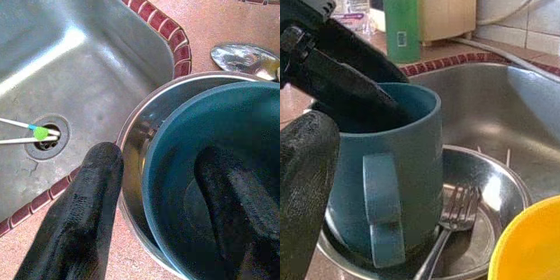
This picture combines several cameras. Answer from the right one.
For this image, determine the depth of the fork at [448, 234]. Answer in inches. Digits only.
9.8
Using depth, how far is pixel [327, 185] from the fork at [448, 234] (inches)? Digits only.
6.6
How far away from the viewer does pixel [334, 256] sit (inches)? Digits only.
8.4
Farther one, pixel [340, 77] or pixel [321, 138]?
pixel [340, 77]
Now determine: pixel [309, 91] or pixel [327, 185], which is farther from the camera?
pixel [309, 91]
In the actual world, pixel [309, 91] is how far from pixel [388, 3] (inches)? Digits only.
17.0
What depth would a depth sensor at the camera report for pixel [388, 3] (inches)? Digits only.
23.0
